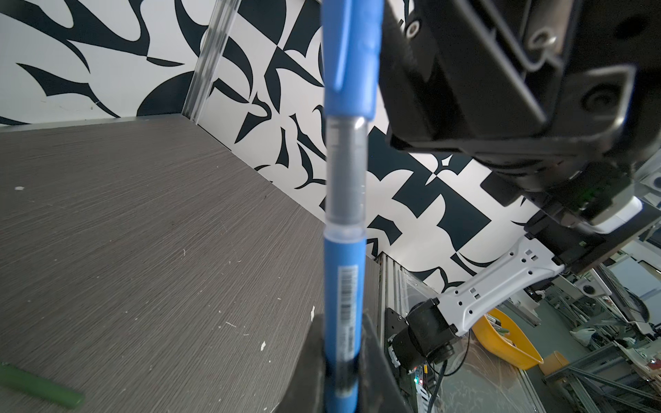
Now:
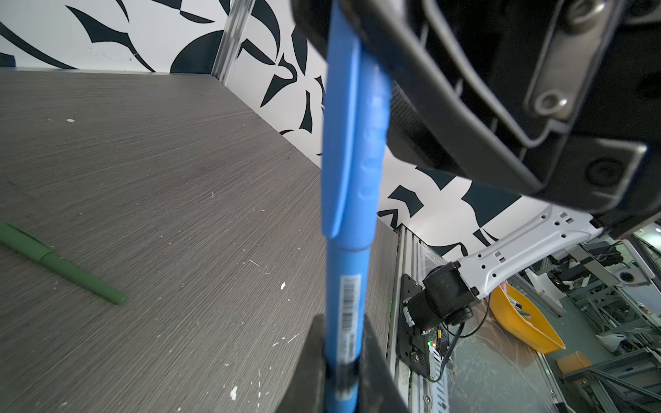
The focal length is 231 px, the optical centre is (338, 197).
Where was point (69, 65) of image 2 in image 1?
[19, 121]
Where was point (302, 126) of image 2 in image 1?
[278, 161]
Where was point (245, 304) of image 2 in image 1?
[223, 376]
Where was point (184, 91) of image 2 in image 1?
[152, 137]
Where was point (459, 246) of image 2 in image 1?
[438, 270]
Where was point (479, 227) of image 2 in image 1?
[455, 251]
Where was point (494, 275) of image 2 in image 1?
[470, 311]
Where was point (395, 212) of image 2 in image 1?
[375, 240]
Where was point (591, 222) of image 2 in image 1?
[553, 260]
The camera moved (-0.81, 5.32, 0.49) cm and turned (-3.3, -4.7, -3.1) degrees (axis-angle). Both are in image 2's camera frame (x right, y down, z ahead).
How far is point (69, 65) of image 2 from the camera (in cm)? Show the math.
Match in image 1: (19, 121)
Lens distortion: small, but non-square pixels can throw off triangulation
Depth ~ 42.2 cm
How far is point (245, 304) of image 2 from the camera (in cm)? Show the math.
Match in image 1: (223, 376)
Lens distortion: small, but non-square pixels can throw off triangulation
Depth ~ 31.4 cm
